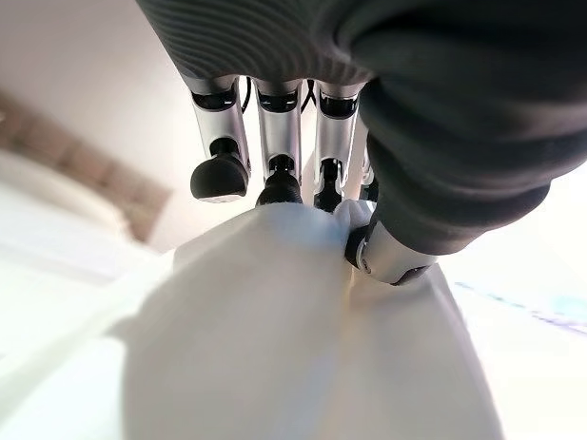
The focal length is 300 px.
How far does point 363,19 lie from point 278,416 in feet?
0.394

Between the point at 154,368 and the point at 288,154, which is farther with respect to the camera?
the point at 288,154

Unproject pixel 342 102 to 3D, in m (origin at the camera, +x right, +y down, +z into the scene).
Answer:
(0.022, -0.051, 0.132)

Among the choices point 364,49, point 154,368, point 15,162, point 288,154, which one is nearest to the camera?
point 364,49

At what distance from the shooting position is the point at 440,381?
121 mm

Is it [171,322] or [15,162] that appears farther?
[15,162]

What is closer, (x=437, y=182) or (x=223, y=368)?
(x=437, y=182)

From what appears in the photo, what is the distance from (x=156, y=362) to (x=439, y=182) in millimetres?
113

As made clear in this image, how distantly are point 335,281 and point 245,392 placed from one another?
58 millimetres

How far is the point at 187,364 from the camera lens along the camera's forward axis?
0.358 ft

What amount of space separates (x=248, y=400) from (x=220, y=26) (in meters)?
0.115

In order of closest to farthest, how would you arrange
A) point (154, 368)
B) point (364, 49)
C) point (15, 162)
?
point (364, 49) < point (154, 368) < point (15, 162)

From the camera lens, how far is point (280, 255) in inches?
5.20

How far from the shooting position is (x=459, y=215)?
70 millimetres

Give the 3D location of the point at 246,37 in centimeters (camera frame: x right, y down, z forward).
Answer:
(-1.1, -4.3, 7.3)

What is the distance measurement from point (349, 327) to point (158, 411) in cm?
8.0

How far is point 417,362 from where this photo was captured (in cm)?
12.3

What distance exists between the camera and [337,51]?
0.209 ft

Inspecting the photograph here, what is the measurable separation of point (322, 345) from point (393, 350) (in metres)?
0.031

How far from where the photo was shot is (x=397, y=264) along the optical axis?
0.103 meters

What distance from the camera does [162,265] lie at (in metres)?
0.138

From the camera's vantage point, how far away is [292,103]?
0.141 m

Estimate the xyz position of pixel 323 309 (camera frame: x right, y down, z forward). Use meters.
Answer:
(0.013, 0.039, 0.128)
